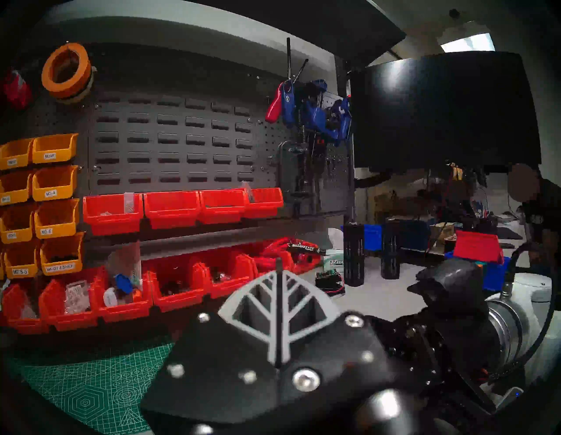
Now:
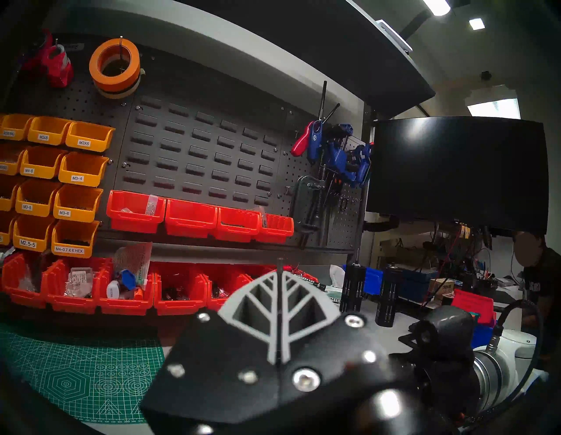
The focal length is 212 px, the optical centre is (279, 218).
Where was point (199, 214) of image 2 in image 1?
[181, 202]
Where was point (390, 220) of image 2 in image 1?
[381, 173]
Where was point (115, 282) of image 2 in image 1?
[111, 289]
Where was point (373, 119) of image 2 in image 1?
[347, 71]
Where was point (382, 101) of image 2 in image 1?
[353, 51]
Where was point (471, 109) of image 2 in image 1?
[444, 47]
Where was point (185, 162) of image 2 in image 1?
[156, 151]
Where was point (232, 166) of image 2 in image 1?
[207, 146]
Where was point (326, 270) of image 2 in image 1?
[324, 235]
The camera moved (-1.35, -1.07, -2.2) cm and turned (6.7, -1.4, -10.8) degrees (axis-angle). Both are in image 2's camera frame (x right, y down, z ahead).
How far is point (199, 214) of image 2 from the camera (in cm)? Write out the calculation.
In image 1: (181, 202)
Lens distortion: small
With the camera's turn undone = (181, 202) rotated by (-6.7, 1.4, 10.8) degrees = (190, 209)
Disparity in x = 190 - 199 = -9 px, too small to triangulate
Depth by eye ≈ 51.7 cm
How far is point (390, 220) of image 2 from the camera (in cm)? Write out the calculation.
In image 1: (381, 173)
Lens distortion: small
With the camera's turn undone = (381, 173) rotated by (-6.7, 1.4, 10.8) degrees = (390, 218)
Disparity in y = 218 - 220 = -2 px, too small to triangulate
Depth by eye ≈ 87.2 cm
